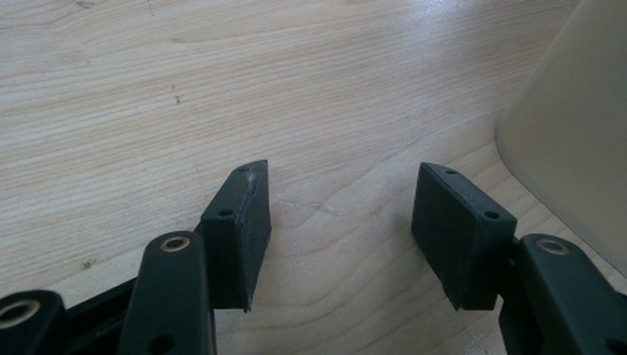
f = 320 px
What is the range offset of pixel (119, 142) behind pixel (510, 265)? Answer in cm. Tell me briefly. Looks like 5.6 centimetres.
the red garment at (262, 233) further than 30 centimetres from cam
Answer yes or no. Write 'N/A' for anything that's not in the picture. N/A
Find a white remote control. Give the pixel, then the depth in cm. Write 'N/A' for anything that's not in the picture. N/A
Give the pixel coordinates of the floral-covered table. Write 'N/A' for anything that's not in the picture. N/A
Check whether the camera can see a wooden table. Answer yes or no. yes
